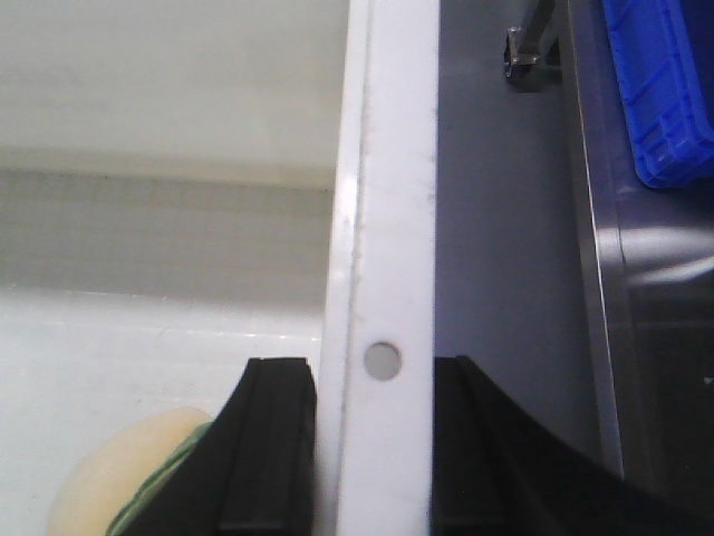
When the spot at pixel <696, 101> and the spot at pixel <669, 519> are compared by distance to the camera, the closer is the spot at pixel <669, 519>.
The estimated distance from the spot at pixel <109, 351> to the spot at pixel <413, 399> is 27.6cm.
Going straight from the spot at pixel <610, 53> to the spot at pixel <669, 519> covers 95.7cm.
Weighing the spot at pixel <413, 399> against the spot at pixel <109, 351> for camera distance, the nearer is the spot at pixel <413, 399>.
